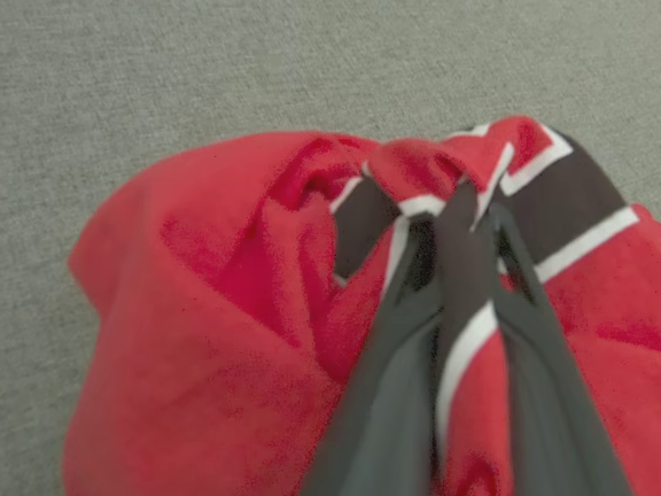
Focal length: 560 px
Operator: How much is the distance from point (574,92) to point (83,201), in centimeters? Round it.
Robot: approx. 21 centimetres
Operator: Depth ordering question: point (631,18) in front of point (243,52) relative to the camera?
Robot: no
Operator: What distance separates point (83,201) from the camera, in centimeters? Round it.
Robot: approx. 17 centimetres
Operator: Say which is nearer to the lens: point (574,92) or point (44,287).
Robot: point (44,287)
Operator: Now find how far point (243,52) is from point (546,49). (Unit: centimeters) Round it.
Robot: approx. 15 centimetres
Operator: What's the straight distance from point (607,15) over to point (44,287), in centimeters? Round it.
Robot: approx. 31 centimetres
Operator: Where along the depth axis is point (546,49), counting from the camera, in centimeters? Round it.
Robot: approx. 27 centimetres
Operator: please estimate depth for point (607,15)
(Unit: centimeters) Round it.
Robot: approx. 30 centimetres
